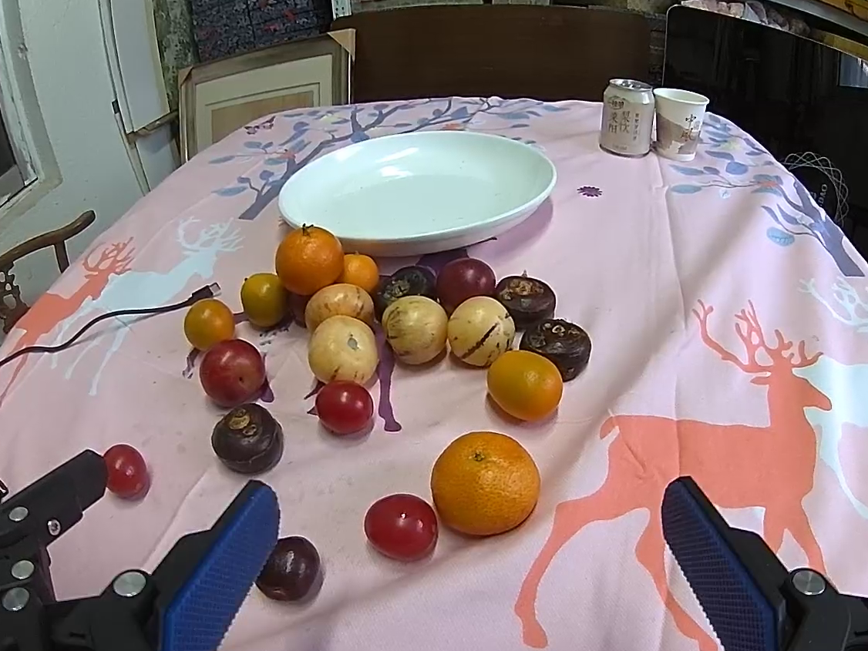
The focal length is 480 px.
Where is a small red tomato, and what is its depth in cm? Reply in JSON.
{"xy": [343, 406], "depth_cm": 24.0}
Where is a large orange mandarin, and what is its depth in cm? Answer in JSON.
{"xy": [484, 482], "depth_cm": 18.7}
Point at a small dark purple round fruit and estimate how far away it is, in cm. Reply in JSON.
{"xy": [291, 576], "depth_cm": 17.2}
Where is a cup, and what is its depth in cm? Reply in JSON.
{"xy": [681, 110], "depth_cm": 48.1}
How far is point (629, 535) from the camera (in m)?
0.196
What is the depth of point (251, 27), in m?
1.182
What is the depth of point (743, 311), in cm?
30.1
